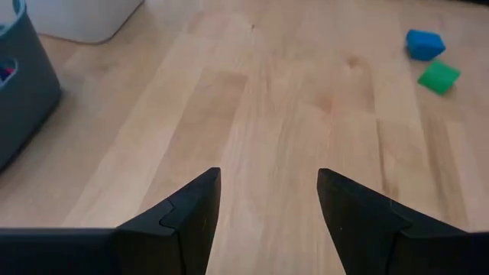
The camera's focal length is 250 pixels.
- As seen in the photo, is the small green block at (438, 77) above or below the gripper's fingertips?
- Above.
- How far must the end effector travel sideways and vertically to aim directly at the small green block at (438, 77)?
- Right 20.4 centimetres; up 2.8 centimetres.
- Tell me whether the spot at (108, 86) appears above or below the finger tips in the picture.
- Above.
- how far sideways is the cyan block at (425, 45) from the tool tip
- Right 20.4 centimetres.
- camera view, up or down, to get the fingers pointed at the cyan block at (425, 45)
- Up.
